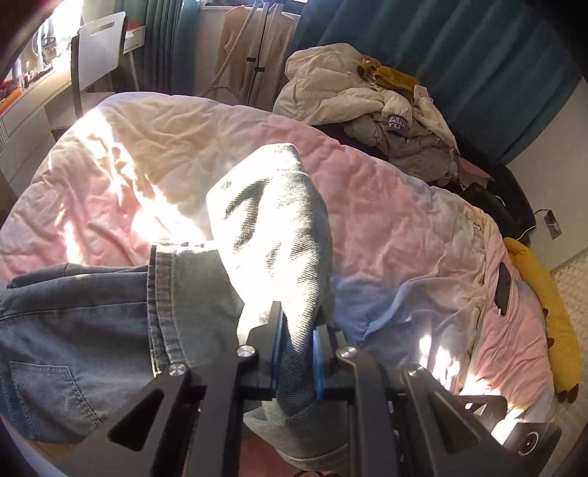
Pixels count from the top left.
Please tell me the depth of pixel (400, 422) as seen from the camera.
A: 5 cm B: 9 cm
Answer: A
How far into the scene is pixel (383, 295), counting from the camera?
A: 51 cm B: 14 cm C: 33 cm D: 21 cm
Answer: C
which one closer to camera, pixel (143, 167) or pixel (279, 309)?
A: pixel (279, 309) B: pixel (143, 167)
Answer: A
